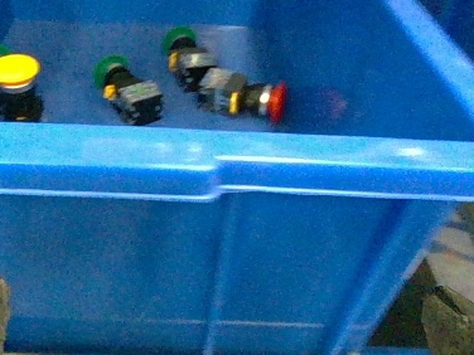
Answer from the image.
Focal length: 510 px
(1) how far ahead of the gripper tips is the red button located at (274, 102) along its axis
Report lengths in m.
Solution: Approx. 0.344 m.
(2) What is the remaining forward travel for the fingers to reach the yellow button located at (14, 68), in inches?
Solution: The yellow button located at (14, 68): 13.1 in.
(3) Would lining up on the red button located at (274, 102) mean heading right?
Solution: yes
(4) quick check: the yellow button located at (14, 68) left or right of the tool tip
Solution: left
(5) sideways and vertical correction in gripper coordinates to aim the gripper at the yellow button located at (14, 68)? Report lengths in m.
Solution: Shift 0.133 m to the left and 0.056 m down.
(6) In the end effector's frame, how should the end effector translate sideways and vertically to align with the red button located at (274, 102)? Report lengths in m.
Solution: Aligning the claw with the red button located at (274, 102) in the gripper frame takes 0.089 m to the right and 0.090 m down.
